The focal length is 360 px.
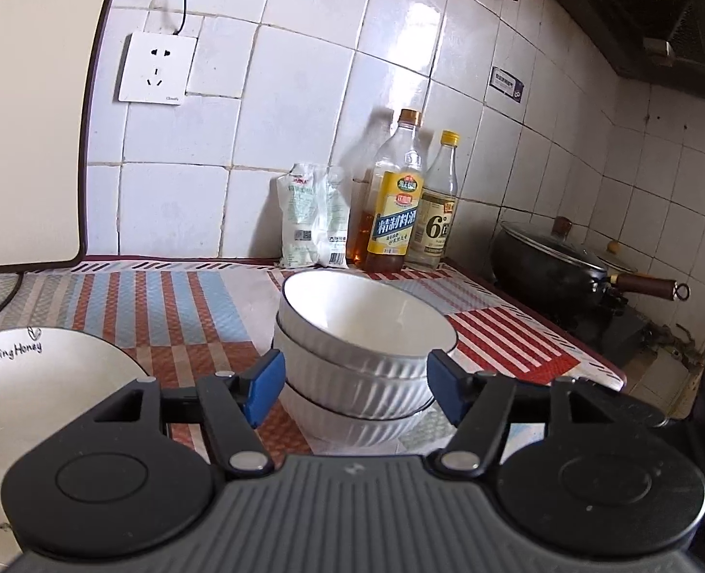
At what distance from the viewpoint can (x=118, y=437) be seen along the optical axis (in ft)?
0.198

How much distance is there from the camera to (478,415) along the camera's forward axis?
0.248 feet

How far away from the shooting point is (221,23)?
13.43 inches

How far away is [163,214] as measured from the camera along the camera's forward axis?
426 millimetres

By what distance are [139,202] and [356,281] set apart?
328mm

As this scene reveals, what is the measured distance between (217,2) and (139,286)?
1.193 ft

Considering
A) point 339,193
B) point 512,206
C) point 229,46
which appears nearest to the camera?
point 229,46

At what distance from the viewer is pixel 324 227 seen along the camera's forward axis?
51.0 centimetres

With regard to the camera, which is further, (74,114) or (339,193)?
(339,193)

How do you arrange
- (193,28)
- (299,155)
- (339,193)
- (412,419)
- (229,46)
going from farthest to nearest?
1. (339,193)
2. (299,155)
3. (229,46)
4. (193,28)
5. (412,419)

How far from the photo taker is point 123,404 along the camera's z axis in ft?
0.254

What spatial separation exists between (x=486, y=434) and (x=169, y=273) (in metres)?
0.423

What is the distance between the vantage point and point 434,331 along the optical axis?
8.75 inches

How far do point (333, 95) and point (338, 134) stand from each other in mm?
60

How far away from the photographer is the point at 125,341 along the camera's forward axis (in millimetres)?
273

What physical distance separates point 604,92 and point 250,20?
109.5 cm

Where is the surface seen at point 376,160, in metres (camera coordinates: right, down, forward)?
(0.037, -0.194, 0.534)

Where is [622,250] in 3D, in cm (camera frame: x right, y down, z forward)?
(92.0, -11.2, 97.6)

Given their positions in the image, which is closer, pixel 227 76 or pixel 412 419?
pixel 412 419

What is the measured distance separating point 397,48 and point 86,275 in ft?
1.790

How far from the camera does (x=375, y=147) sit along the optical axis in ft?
1.779

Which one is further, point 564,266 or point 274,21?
point 564,266

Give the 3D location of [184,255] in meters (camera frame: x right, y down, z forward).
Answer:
(-0.235, -0.042, 0.466)
